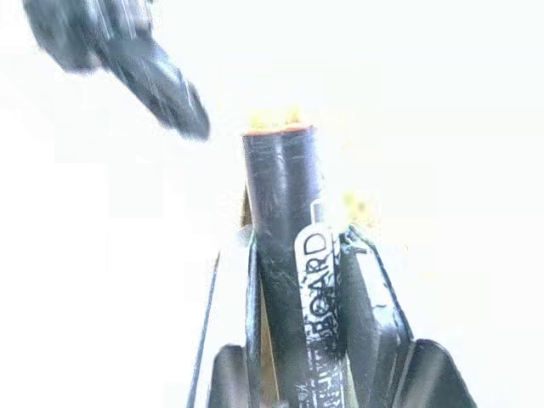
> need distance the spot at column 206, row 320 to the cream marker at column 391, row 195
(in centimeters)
I can't answer that: there isn't a cream marker in the photo.
